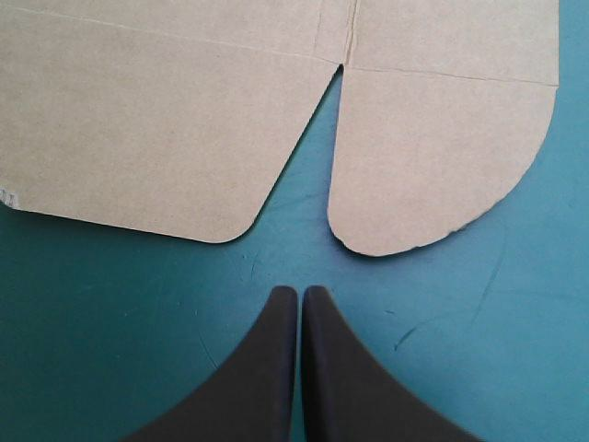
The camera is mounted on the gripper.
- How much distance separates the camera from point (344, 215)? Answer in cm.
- Point (344, 215) has a depth from the camera of 17.9 cm.
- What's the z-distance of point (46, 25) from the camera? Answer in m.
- Point (46, 25) is at a depth of 0.217 m.
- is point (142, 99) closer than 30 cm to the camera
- yes
